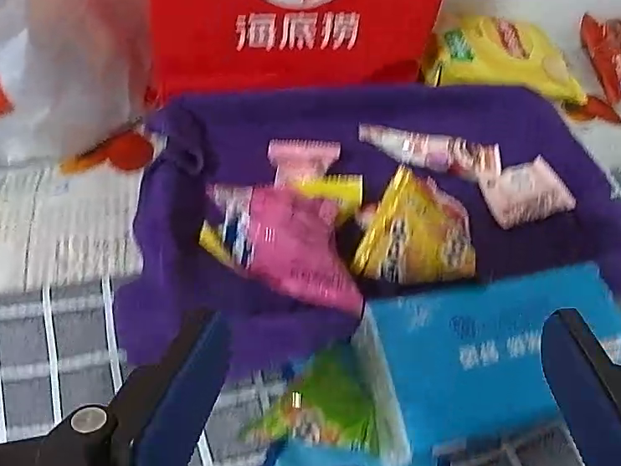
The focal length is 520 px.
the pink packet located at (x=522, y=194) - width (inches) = 2
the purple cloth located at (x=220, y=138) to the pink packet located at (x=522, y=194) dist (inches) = 10
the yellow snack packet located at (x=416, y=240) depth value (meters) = 0.30
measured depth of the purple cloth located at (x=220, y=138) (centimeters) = 40
